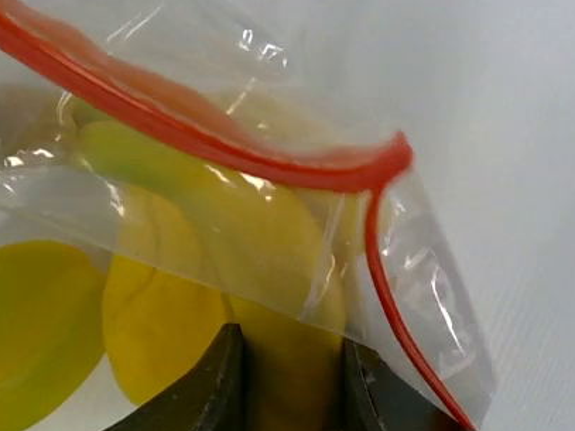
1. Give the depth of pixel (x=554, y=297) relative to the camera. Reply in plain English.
Measured from the camera, pixel (x=554, y=297) is 26.9 centimeters away.
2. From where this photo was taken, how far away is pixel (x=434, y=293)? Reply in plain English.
From the lens, pixel (x=434, y=293) is about 26.0 centimeters away.
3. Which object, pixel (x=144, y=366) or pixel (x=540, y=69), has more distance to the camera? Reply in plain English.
Of pixel (x=144, y=366) and pixel (x=540, y=69), the camera is farther from pixel (x=540, y=69).
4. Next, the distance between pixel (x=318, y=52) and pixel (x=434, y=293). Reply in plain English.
Pixel (x=434, y=293) lies at a distance from pixel (x=318, y=52) of about 12.3 centimeters.
